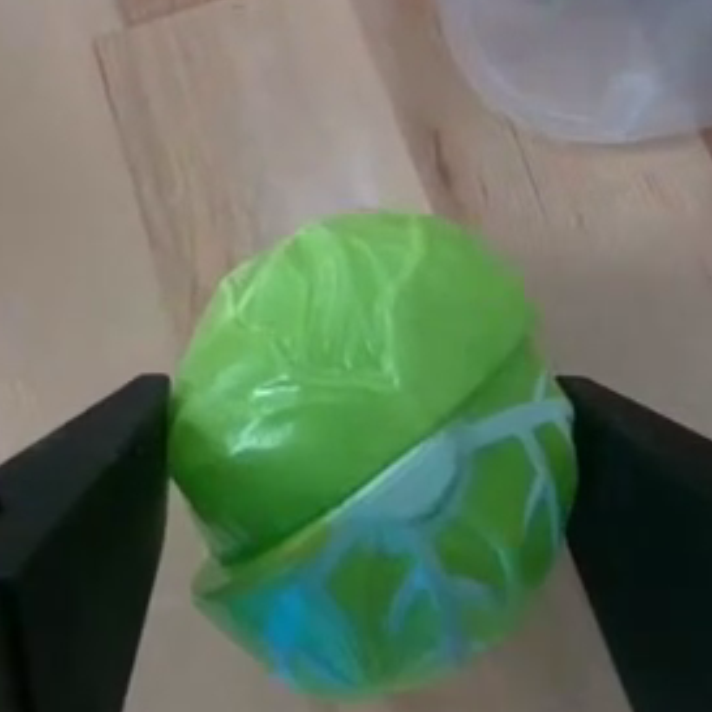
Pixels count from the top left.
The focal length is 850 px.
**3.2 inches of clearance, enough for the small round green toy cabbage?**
Yep.

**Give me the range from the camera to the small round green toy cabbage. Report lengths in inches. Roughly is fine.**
3 inches.

